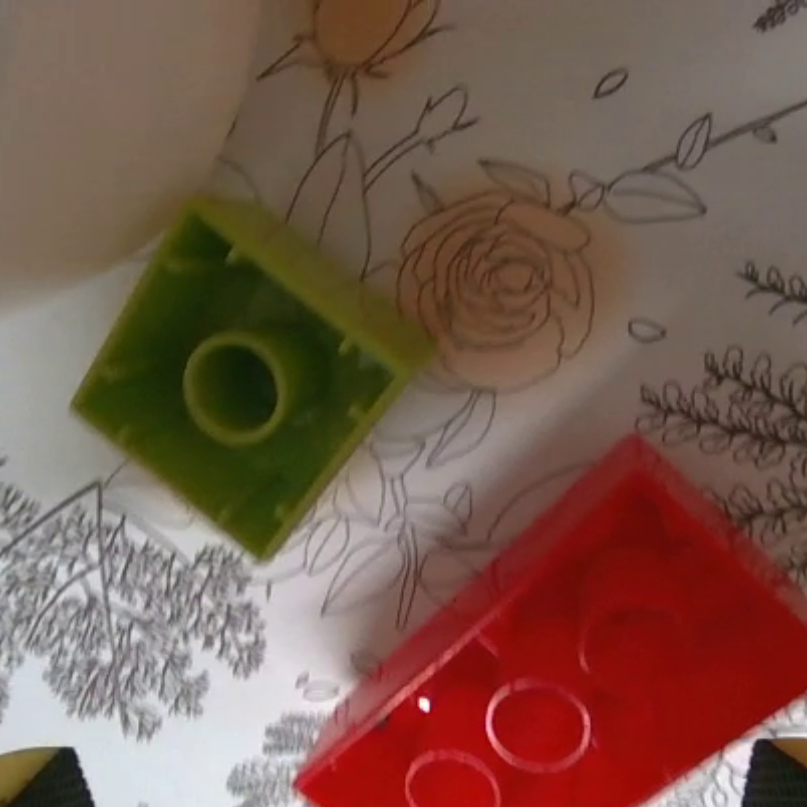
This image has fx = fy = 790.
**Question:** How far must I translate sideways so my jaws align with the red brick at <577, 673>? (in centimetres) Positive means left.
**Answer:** -1.9

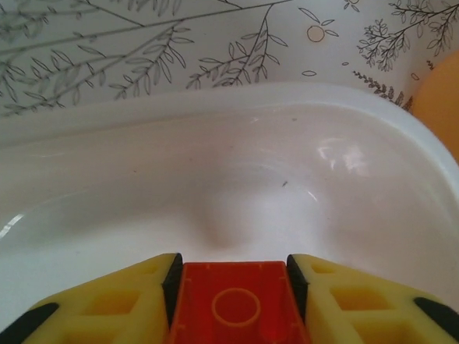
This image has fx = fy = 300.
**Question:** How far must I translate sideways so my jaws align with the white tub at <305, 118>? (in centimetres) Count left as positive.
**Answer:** -3.0

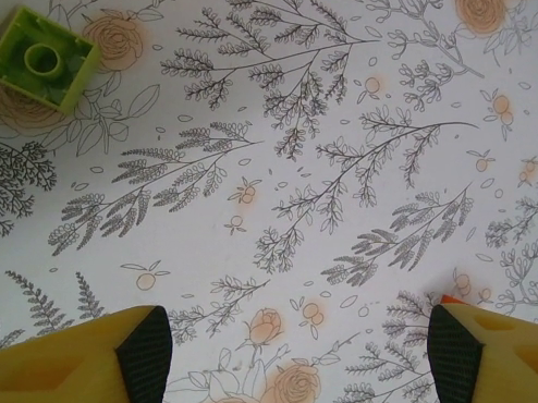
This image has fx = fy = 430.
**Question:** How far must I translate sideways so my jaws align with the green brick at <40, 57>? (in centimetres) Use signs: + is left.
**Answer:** 10.7

